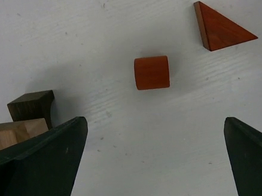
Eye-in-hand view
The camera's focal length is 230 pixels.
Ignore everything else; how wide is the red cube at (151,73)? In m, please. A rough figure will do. 0.03 metres
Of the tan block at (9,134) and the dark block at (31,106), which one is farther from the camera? the dark block
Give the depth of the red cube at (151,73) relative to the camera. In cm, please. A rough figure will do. 20 centimetres
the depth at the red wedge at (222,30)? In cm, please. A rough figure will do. 19 centimetres
